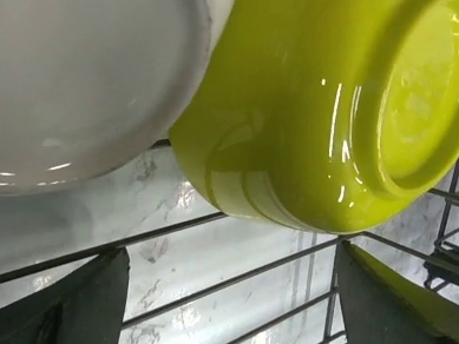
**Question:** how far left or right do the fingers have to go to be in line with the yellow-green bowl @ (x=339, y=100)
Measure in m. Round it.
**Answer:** right: 0.02

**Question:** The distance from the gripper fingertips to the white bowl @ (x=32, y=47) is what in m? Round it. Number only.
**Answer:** 0.10

